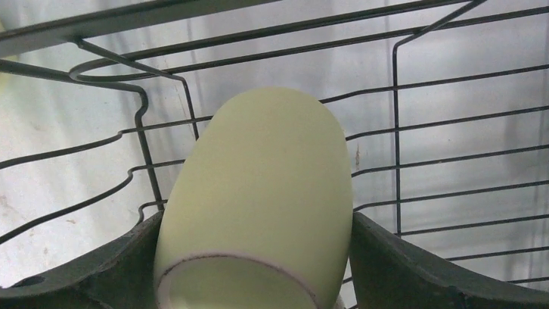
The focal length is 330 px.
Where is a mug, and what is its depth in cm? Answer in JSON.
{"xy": [250, 259], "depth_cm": 9.1}
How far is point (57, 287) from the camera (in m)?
0.07
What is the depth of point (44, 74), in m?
0.13
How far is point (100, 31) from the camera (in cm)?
8.6
